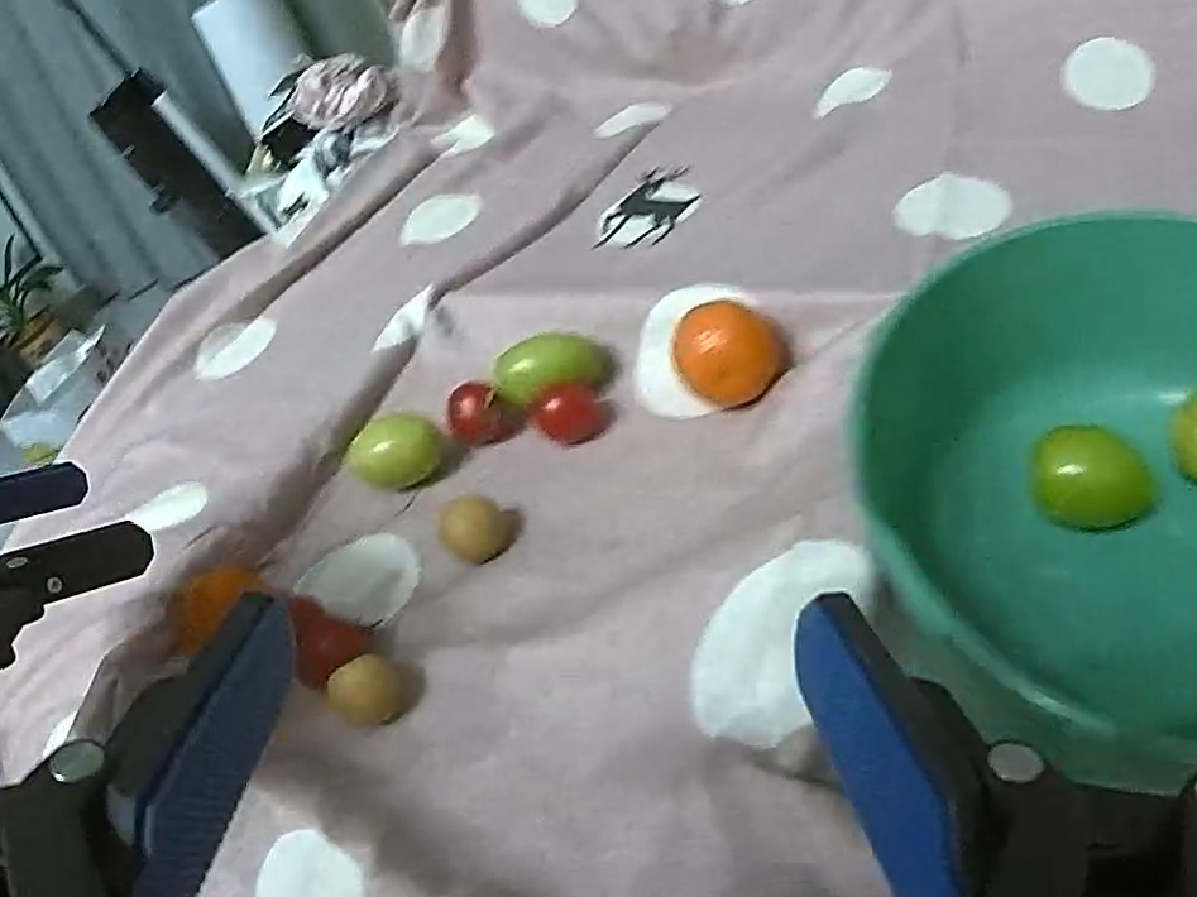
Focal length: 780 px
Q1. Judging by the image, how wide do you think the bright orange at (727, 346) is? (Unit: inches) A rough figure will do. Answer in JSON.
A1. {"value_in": 2}

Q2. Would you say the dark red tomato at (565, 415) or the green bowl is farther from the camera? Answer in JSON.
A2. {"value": "dark red tomato"}

